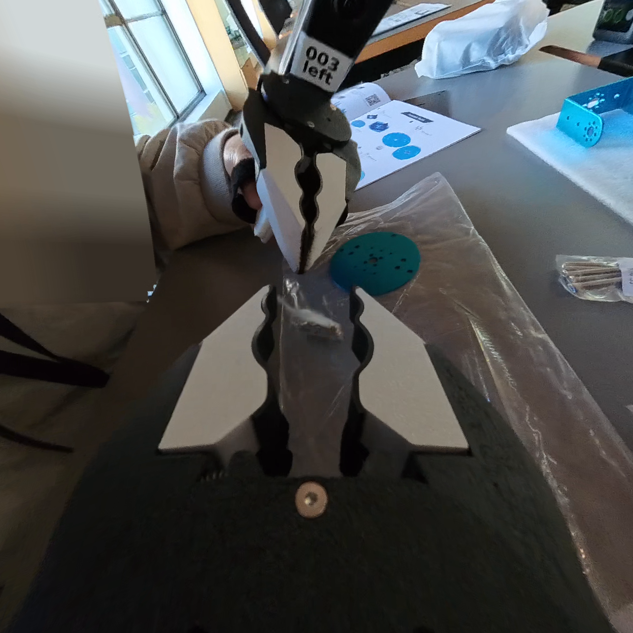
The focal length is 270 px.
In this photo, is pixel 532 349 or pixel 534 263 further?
pixel 534 263

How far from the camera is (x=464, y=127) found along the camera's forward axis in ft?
1.11

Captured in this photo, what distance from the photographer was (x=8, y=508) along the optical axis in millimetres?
184

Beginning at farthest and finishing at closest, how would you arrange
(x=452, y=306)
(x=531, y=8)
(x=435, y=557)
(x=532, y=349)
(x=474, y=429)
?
(x=531, y=8)
(x=452, y=306)
(x=532, y=349)
(x=474, y=429)
(x=435, y=557)

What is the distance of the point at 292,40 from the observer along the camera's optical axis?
0.614 feet

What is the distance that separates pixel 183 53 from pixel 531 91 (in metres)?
5.02

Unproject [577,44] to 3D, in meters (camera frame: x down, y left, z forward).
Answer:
(-0.407, -0.390, 0.397)

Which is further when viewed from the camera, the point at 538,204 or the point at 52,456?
the point at 538,204

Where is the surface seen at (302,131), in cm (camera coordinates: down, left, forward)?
(-13.2, 1.0, 18.9)

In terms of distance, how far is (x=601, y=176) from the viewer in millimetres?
221

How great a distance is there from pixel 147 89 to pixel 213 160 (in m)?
3.92

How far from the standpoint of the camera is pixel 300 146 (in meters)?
0.18

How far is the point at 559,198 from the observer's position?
22.5 cm

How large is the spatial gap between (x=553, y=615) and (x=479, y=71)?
639 mm

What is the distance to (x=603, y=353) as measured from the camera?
147 mm

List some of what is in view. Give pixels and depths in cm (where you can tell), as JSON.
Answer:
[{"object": "teal perforated disc", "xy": [375, 263], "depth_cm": 23.8}, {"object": "blue metal bracket", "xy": [596, 113]}, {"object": "small clear plastic bag", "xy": [315, 359]}, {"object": "large clear plastic sheet", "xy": [462, 308]}, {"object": "open instruction booklet", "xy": [404, 137], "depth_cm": 37.0}]

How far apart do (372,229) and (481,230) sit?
3.77 inches

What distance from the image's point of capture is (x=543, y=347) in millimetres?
158
